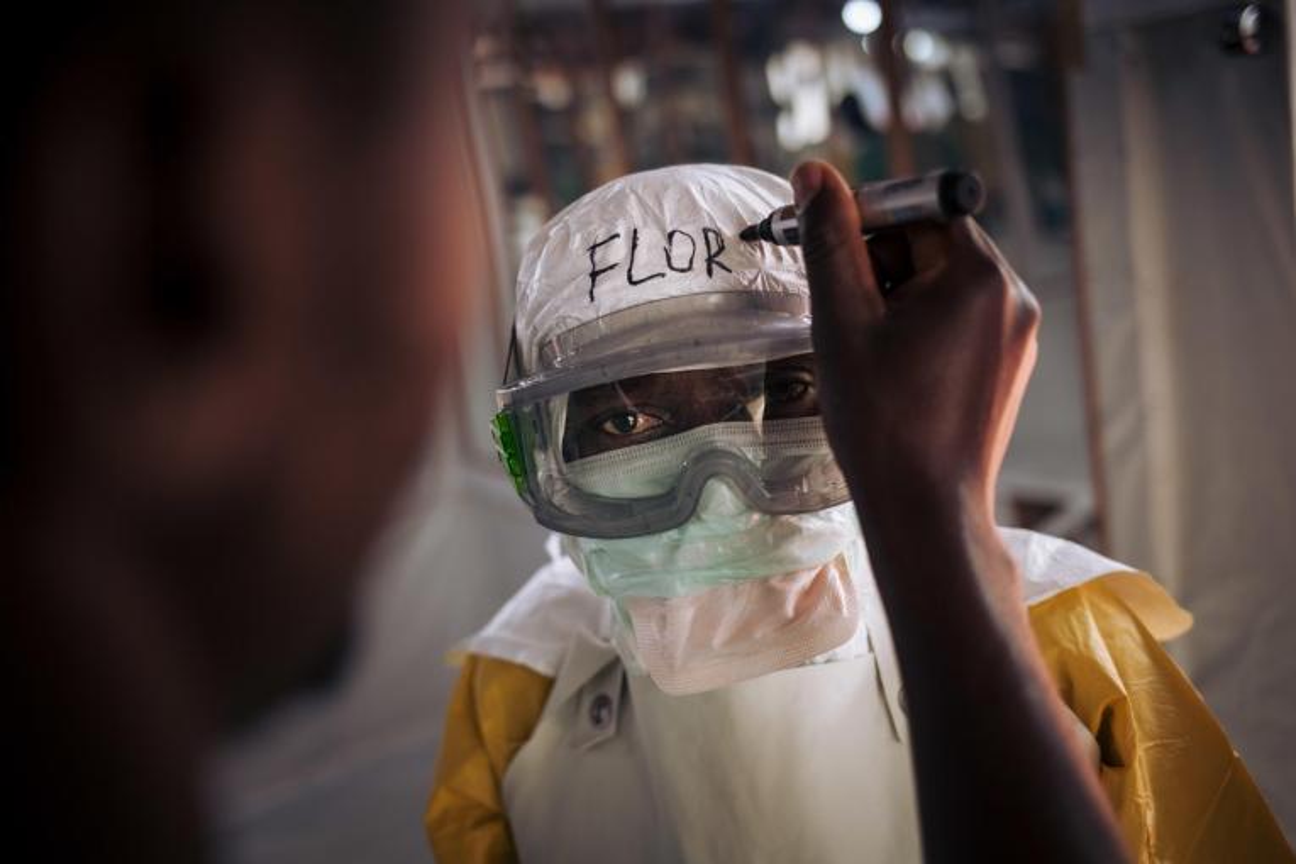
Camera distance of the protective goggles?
30.7in
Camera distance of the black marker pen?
22.6in
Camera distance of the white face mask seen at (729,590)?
29.5in
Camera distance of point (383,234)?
15.4in
